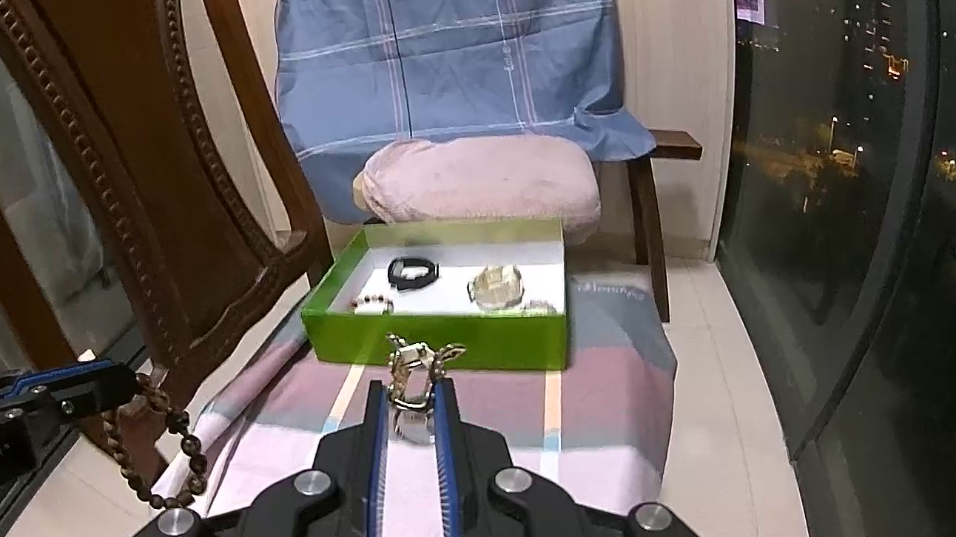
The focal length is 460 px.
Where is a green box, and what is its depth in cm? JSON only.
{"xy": [500, 341], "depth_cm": 42.8}
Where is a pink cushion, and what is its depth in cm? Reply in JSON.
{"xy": [476, 177], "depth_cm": 70.7}
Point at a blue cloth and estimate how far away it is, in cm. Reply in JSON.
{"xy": [439, 10], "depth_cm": 105.9}
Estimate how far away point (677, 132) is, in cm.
100.2
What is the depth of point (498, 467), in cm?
8.7
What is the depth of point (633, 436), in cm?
34.6
